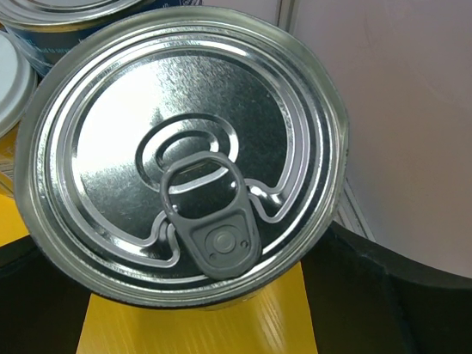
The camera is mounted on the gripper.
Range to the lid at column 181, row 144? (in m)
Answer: 0.084 m
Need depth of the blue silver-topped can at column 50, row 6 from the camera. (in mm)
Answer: 109 mm
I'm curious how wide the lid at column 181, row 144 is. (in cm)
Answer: 7.9 cm
